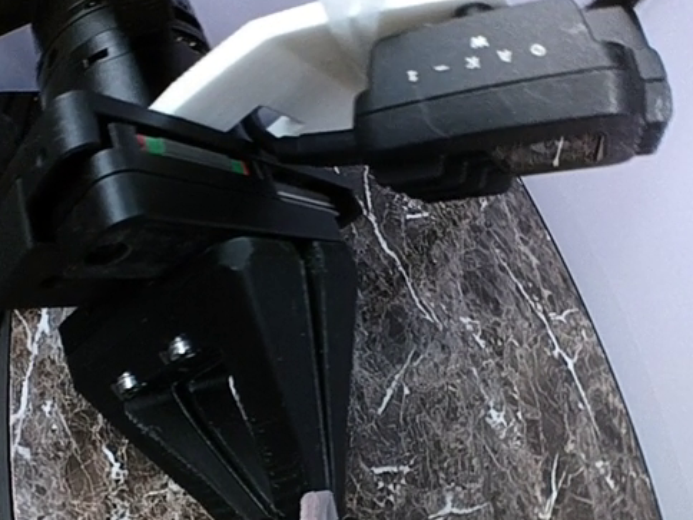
Tell me the distance between the camera and point (603, 480). Answer in centimetres. Answer in a sentence.
=> The z-distance from the camera to point (603, 480) is 50 centimetres.
Identify whichever of point (66, 0) and point (407, 459) lies farther from the camera. Answer in a sentence.
=> Between point (407, 459) and point (66, 0), the one that lies farther from the camera is point (407, 459).
Tell me which of point (128, 451) and point (451, 366) sits nearer to the lens. Answer in a sentence.
=> Of point (128, 451) and point (451, 366), the lower depth value goes to point (128, 451).
